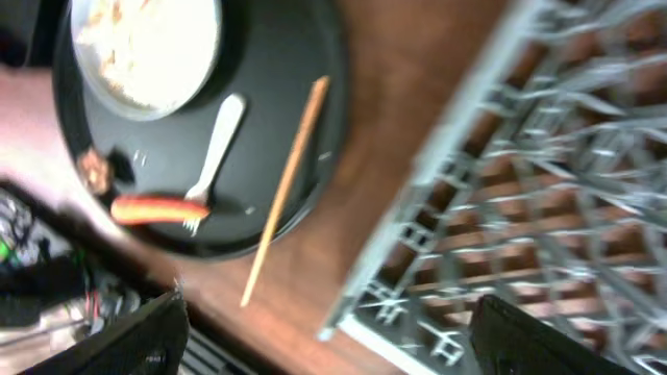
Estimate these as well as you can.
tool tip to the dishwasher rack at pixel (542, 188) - 25 cm
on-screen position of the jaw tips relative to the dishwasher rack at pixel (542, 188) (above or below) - Below
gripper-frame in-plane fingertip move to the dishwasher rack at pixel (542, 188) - Right by 17 cm and down by 4 cm
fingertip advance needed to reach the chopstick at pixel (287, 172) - 23 cm
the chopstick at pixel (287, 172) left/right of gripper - Left
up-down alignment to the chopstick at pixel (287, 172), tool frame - Down by 5 cm
